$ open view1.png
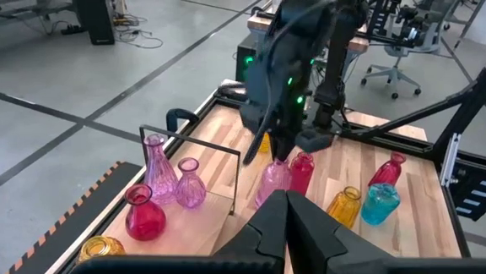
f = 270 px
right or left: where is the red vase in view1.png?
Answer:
Left
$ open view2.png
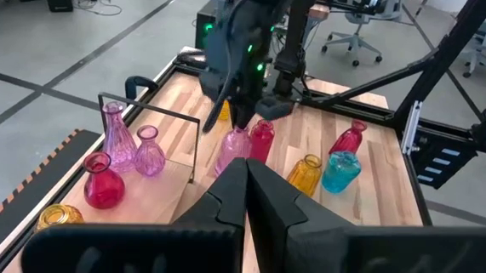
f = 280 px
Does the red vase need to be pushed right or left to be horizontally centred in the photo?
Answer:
Right
